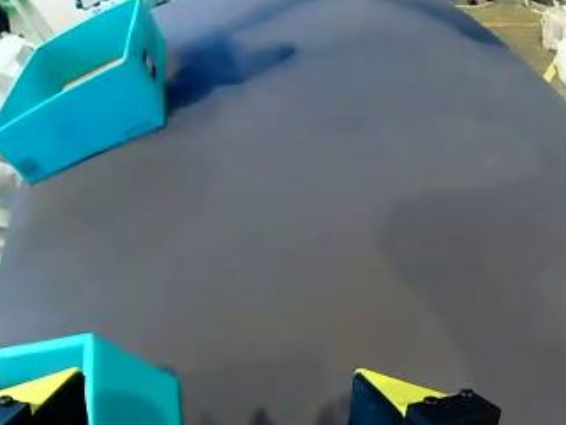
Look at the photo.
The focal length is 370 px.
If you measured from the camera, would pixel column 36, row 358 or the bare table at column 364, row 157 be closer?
pixel column 36, row 358
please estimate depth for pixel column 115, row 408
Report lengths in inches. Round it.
9 inches
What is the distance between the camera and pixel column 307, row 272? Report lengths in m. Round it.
0.39 meters
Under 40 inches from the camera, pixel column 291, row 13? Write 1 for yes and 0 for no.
1
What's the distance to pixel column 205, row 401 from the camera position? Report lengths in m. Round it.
0.32 meters
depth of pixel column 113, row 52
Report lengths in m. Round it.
0.79 meters
